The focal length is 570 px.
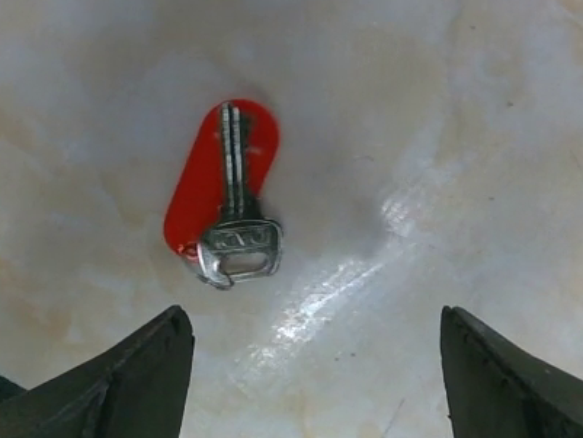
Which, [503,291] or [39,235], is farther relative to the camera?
[503,291]

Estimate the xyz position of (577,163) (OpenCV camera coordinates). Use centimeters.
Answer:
(8.9, -1.7, 17.3)

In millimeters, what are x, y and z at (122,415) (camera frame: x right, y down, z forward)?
(-29, 33, 96)

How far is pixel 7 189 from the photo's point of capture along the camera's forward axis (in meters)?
0.155

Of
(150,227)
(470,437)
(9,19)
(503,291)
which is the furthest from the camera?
(503,291)

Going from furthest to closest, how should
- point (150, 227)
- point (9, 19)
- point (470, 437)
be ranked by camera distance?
point (150, 227), point (9, 19), point (470, 437)

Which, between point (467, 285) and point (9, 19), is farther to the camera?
point (467, 285)

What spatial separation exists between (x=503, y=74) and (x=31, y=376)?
0.167 meters

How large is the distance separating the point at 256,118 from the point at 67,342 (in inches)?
3.48

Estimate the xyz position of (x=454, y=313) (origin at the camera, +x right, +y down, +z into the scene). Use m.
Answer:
(0.041, 0.024, 0.140)

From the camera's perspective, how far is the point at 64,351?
0.567 ft

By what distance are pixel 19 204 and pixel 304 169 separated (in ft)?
0.258

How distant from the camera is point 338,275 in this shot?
175mm

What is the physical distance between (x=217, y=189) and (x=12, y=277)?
0.064m

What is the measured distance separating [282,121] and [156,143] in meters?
0.035

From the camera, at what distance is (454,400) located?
5.00 inches

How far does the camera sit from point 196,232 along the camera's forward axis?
0.162 metres

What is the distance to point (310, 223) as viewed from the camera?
0.169 metres

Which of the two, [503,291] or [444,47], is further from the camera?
[503,291]

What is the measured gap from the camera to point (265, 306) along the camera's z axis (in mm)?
176

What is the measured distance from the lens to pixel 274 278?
0.173m

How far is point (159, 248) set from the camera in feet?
0.542

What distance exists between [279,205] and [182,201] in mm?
28
